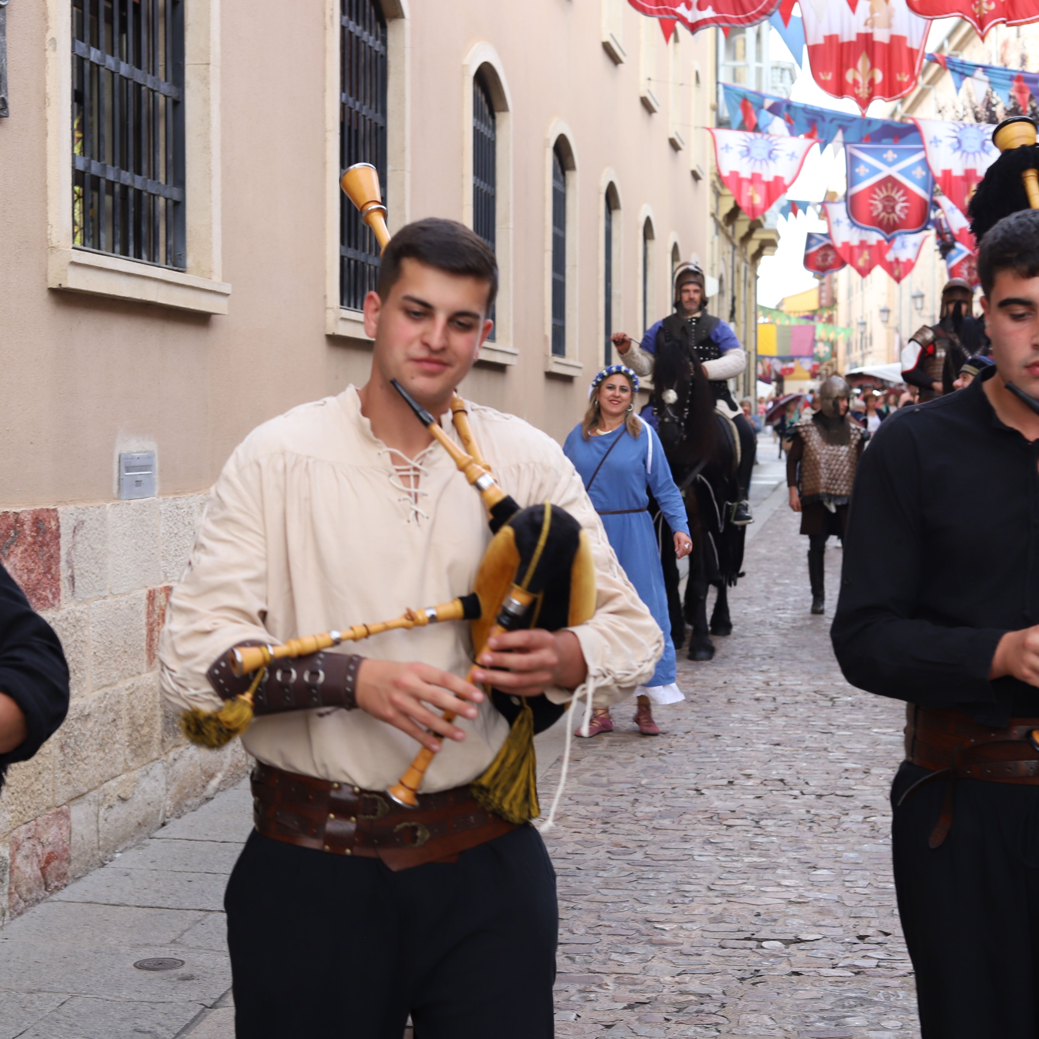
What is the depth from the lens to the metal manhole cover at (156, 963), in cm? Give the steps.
Opposite edges: (133, 963), (184, 963)
True size parallel to the image plane ≈ 14.6 cm
Apparent size = 184 − 133 = 51 px
Focal length ≈ 1620 px
Depth = focal length × true size ÷ apparent size = 1620 × 14.6 ÷ 51 = 463.8 cm
